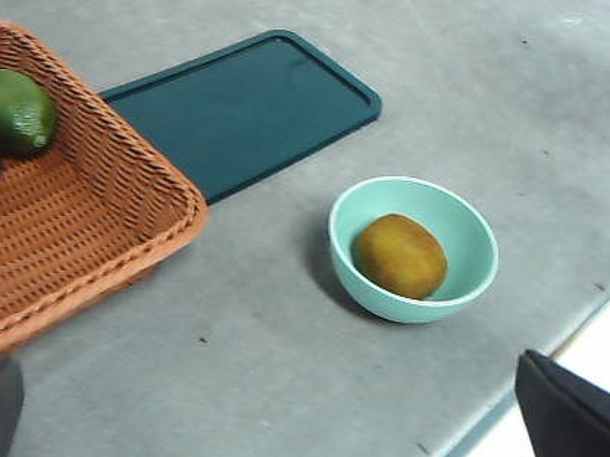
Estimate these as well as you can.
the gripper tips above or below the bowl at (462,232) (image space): below
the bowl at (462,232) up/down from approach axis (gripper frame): 12 centimetres down
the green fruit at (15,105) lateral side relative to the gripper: left
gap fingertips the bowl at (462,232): 41 centimetres
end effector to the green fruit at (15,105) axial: 39 centimetres
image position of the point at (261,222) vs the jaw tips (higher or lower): higher
